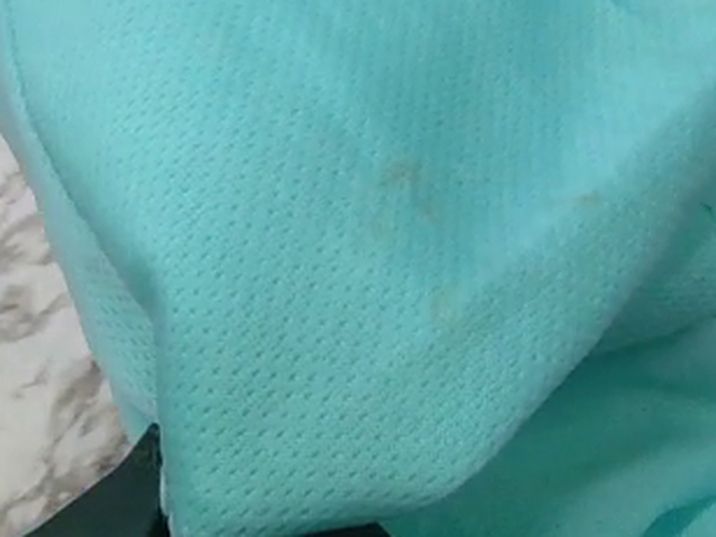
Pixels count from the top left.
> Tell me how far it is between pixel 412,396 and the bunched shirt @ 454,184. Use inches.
1.0in.
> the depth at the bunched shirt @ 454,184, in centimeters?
9.9cm.
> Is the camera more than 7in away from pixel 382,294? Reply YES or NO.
NO.
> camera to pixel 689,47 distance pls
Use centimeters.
12.0cm.
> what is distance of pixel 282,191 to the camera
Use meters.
0.092m.
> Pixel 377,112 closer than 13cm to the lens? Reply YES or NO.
YES.
